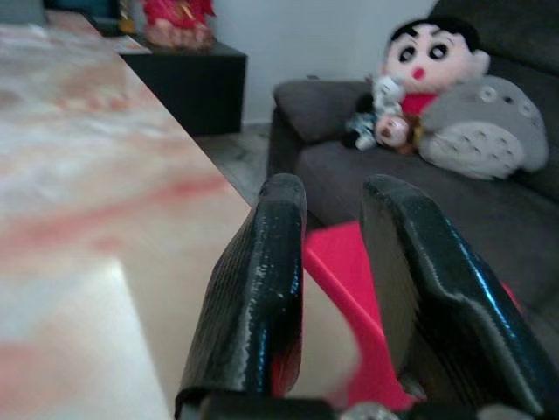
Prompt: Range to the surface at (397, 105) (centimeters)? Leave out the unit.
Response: 103.4

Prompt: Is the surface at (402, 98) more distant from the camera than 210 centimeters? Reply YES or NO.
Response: NO.

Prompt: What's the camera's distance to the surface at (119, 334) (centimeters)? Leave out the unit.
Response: 13.8

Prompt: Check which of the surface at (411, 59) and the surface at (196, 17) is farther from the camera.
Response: surface at (196, 17)

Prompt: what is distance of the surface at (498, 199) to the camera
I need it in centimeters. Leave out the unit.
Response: 88.2

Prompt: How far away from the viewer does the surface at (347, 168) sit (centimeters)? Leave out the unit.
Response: 88.8

